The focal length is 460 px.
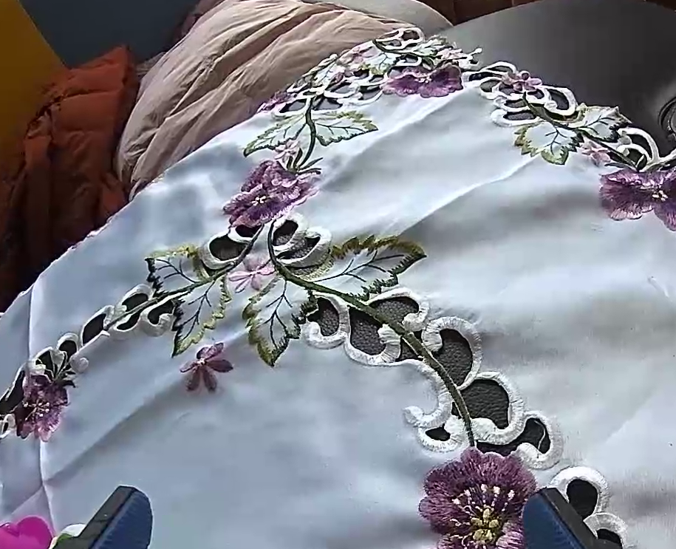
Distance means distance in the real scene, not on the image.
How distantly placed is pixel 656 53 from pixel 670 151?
0.512ft

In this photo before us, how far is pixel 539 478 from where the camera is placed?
0.447ft

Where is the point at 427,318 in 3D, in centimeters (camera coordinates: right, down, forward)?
(3.9, 1.9, 19.6)

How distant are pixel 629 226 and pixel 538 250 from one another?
2.05 inches

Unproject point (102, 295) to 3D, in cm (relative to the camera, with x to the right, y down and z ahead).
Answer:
(-16.7, 0.9, 29.3)

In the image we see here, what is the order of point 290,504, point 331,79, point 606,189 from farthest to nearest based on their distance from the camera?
point 331,79 → point 606,189 → point 290,504

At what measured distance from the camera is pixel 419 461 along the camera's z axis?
0.157 m

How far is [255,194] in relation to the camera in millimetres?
294

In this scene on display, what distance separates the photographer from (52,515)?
0.630 ft

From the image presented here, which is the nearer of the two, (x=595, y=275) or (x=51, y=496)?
(x=595, y=275)

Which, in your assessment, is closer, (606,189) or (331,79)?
(606,189)

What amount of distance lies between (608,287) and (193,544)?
0.214m

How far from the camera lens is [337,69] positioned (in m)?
0.388

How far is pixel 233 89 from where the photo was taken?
0.439 metres

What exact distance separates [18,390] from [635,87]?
1.630 ft

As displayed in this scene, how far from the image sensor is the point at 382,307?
0.683ft

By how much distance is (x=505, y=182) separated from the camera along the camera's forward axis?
9.04 inches

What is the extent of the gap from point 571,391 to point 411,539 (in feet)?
0.272

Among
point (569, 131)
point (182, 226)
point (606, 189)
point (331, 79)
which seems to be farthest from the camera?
point (331, 79)

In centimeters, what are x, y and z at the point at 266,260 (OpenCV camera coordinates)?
(-4.0, -0.8, 25.3)

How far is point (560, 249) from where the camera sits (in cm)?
19.5

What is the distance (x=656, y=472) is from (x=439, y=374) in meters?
0.095

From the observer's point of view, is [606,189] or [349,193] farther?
[349,193]
